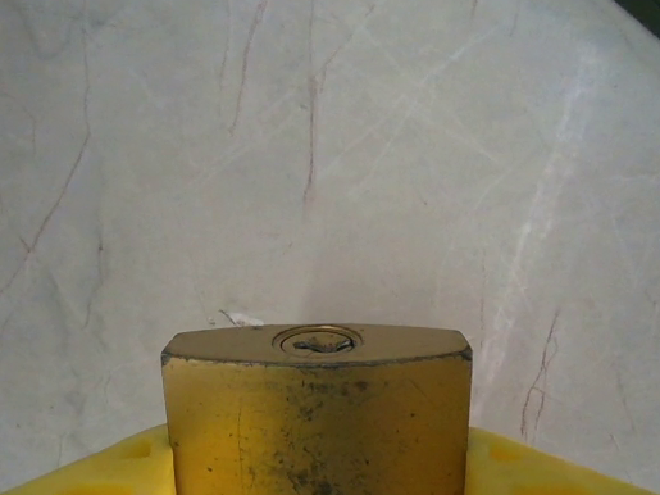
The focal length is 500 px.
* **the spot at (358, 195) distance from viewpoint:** 11.1 cm.
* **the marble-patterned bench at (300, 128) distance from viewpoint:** 10.9 cm.
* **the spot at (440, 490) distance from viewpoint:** 6.8 cm.
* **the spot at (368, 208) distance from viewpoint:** 11.2 cm.
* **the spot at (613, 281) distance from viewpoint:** 11.5 cm.
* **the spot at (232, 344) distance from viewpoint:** 8.0 cm.
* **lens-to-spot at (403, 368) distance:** 7.1 cm.
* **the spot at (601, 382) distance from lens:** 11.9 cm.
